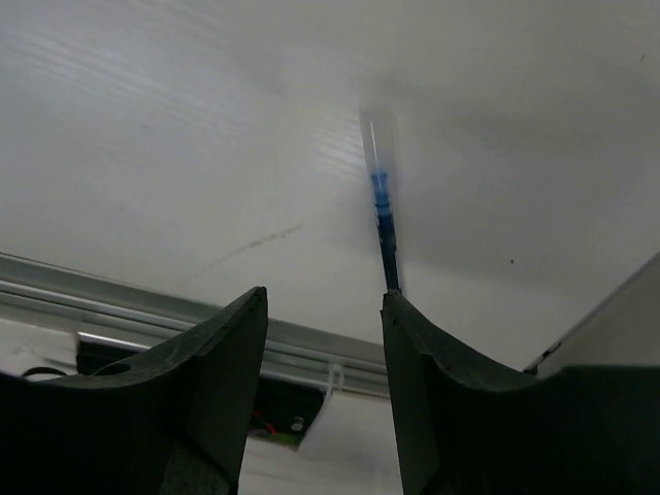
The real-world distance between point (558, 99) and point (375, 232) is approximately 0.11 m.
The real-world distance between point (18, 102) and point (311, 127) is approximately 0.14 m.
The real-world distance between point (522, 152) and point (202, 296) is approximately 0.22 m.
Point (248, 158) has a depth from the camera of 0.21 m.
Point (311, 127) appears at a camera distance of 0.20 m.
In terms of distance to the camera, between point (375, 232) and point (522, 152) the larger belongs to point (375, 232).
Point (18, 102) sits 0.19 m from the camera.
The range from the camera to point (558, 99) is 0.18 m.
